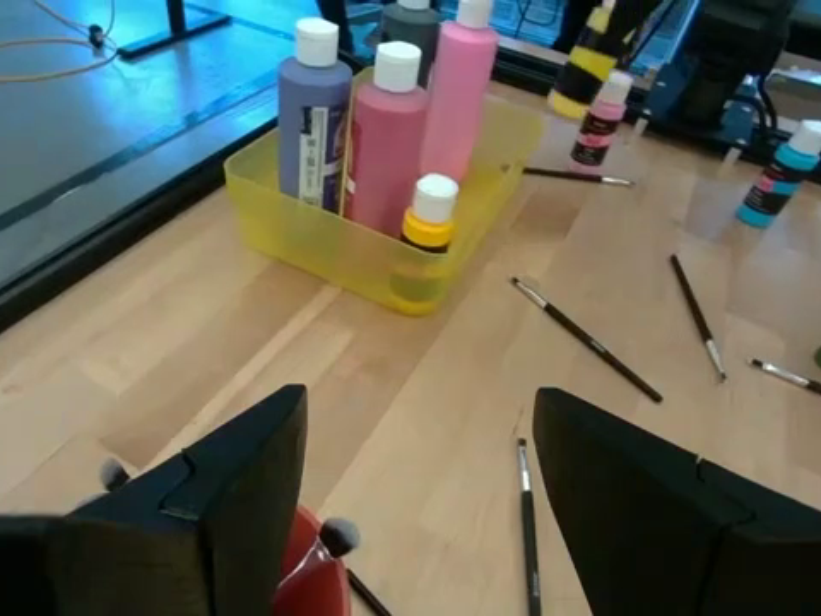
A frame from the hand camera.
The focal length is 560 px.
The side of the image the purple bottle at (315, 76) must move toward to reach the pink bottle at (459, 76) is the right.
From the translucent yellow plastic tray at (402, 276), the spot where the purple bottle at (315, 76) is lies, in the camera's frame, 0.058 m to the left, 0.128 m up and 0.023 m back.
